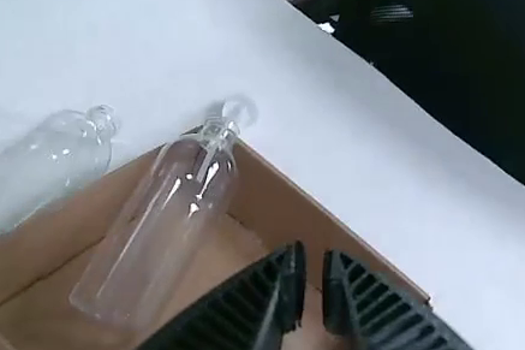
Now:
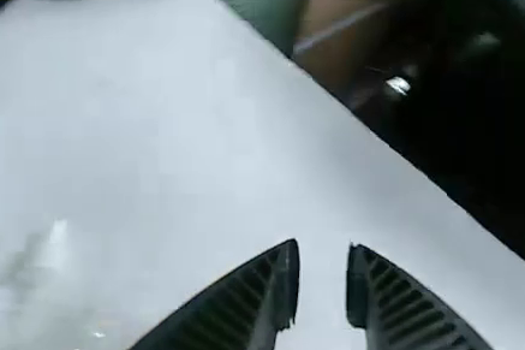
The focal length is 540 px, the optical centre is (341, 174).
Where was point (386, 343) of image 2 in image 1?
on the gripper
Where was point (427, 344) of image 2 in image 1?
on the gripper
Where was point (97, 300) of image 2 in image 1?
[22, 121]
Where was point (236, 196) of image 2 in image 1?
[181, 59]
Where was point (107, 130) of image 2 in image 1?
out of view
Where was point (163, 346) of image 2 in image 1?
on the gripper
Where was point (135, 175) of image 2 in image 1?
[67, 20]
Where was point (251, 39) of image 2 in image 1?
out of view
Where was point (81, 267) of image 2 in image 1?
[2, 89]
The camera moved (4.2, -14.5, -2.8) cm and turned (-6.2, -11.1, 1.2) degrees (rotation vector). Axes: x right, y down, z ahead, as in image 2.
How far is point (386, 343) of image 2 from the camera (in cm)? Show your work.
Match in image 1: it moves with the camera, so can't triangulate
Depth ≈ 9.7 cm
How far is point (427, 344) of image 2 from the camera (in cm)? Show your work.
Match in image 1: it moves with the camera, so can't triangulate
Depth ≈ 9.6 cm
